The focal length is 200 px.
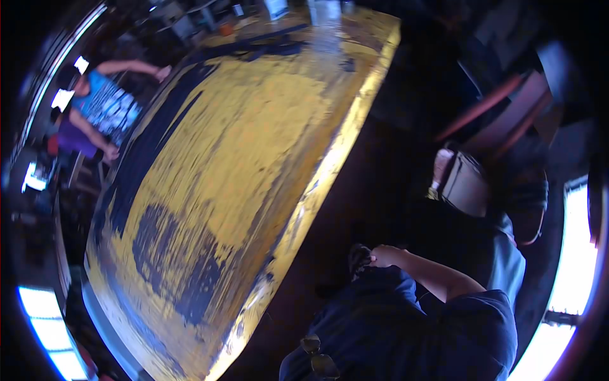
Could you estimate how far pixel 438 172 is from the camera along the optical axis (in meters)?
0.772

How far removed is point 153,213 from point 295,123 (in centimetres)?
61.5

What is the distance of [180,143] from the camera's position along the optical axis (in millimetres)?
622

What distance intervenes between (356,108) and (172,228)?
0.735 meters

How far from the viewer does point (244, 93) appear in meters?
0.638

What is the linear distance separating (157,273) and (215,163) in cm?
46.4

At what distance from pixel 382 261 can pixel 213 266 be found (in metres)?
0.482

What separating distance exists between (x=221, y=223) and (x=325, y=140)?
1.270ft

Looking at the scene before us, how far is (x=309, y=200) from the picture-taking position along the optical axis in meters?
0.538

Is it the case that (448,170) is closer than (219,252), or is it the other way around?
(219,252)

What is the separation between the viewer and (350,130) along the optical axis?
1.839 feet

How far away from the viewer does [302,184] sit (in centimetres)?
52.0

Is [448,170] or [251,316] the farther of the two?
[448,170]

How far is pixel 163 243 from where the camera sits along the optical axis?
1.779ft

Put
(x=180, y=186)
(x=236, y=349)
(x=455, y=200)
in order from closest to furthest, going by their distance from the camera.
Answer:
(x=236, y=349), (x=180, y=186), (x=455, y=200)

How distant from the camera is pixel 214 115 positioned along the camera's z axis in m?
0.631

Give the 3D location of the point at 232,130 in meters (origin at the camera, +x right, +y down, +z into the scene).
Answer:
(-0.247, -0.232, 0.596)

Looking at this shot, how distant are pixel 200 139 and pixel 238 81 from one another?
0.289m

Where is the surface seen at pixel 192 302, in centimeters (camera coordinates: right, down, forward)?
(-36.6, 33.3, 48.9)

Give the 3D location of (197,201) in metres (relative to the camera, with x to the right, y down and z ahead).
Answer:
(-0.345, 0.007, 0.556)

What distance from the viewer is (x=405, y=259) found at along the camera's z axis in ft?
1.396

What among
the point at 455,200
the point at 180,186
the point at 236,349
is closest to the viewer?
the point at 236,349

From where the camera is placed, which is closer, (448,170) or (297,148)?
(297,148)
